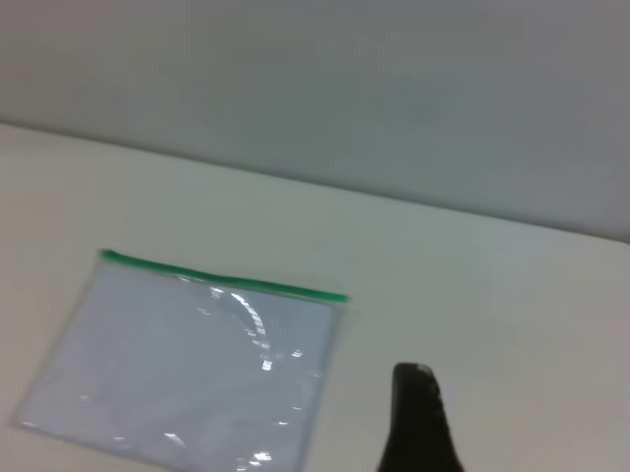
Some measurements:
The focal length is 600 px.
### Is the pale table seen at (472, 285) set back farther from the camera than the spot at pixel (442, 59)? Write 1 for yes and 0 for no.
1

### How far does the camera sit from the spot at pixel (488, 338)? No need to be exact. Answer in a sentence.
In camera coordinates, the spot at pixel (488, 338) has a depth of 27 inches.

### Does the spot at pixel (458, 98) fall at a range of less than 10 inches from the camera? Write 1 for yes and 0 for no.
0

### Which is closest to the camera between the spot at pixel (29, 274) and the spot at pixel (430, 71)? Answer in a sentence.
Comparing how far the spot at pixel (29, 274) and the spot at pixel (430, 71) are from the camera, the nearer is the spot at pixel (430, 71).

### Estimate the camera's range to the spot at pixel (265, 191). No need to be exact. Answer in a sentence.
The spot at pixel (265, 191) is at a depth of 32 inches.

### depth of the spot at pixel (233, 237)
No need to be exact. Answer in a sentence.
The range from the camera to the spot at pixel (233, 237) is 31 inches.

